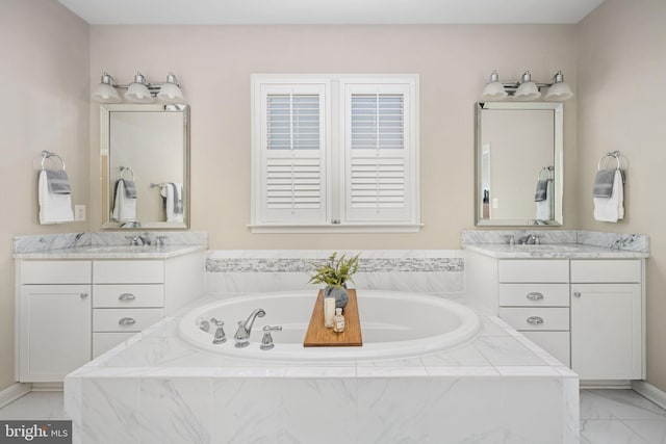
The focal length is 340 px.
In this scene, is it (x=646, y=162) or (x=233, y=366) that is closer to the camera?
(x=233, y=366)

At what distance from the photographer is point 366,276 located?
8.71 feet

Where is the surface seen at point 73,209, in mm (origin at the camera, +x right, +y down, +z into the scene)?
(-1994, -96, 2576)

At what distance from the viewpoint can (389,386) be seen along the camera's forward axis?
3.98 ft

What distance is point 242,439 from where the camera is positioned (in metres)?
1.20

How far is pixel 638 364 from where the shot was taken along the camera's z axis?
2139mm

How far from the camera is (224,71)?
105 inches

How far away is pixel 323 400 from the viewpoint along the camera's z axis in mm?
1210

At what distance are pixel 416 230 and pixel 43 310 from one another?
104 inches

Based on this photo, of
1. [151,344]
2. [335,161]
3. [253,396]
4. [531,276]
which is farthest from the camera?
[335,161]

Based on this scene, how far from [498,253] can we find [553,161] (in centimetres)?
109

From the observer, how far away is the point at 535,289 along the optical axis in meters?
2.14

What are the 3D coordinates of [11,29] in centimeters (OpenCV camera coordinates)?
(-204, -123, 213)

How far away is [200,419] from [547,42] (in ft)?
11.1

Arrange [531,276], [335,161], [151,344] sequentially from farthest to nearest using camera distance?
1. [335,161]
2. [531,276]
3. [151,344]

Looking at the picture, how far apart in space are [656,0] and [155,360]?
135 inches

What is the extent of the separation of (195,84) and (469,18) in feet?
7.24

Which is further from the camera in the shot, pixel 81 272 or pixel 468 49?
pixel 468 49

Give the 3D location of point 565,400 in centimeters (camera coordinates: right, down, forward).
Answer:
(84, 65, 122)

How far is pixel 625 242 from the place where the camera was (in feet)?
7.47

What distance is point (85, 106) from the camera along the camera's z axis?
2.68m

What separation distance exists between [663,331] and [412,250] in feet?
5.20

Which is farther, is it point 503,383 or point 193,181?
point 193,181
